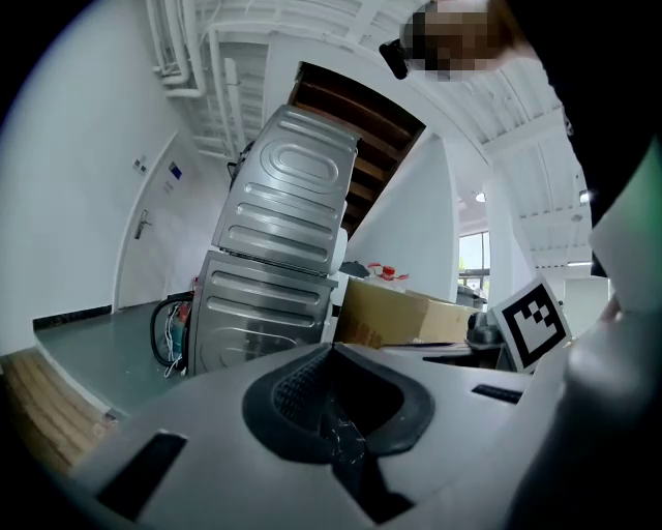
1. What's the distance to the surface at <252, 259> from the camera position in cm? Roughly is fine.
53
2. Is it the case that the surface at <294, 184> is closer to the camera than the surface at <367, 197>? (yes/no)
Yes.
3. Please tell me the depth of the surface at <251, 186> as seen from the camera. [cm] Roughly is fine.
53
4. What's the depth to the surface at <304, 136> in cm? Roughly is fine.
61
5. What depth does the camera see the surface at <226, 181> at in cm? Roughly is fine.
244
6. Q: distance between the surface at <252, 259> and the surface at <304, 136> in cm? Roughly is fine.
62
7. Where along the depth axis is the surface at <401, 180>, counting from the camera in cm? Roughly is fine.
155
